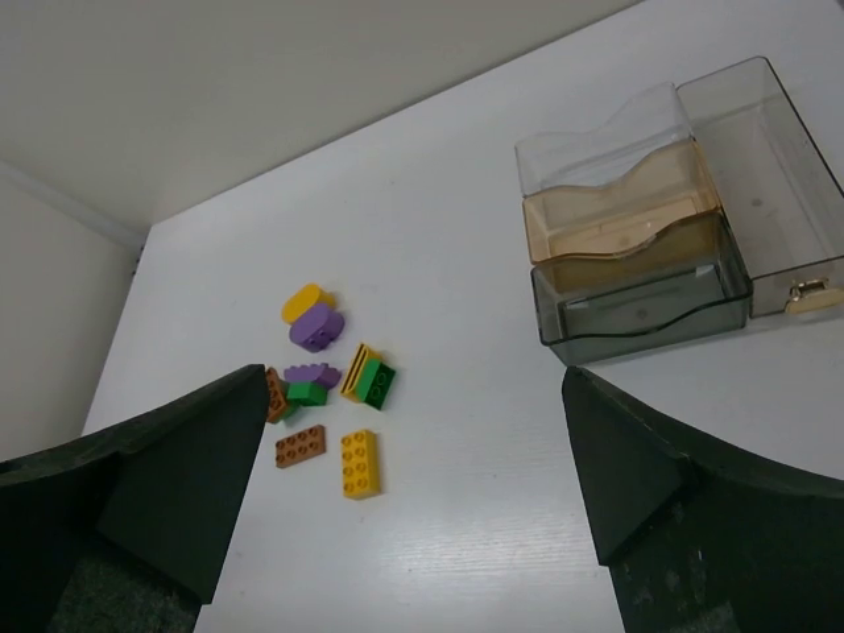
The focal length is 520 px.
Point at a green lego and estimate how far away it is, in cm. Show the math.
Position in the image: (376, 376)
Endpoints: (366, 403), (382, 362)
Size in pixels = √((382 − 366)² + (403 − 362)²) = 44 px
Physical size ≈ 4.6 cm
Distance from the camera = focal length × physical size / size in pixels = 520 × 4.6 / 44 = 54.4 cm
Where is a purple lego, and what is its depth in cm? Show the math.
Position in the image: (321, 323)
Endpoints: (300, 345), (334, 310)
Size in pixels = √((334 − 300)² + (345 − 310)²) = 49 px
Physical size ≈ 5.8 cm
Distance from the camera = focal length × physical size / size in pixels = 520 × 5.8 / 49 = 61.6 cm
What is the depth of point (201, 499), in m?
0.11
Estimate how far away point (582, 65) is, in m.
0.65
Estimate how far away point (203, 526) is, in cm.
10.9
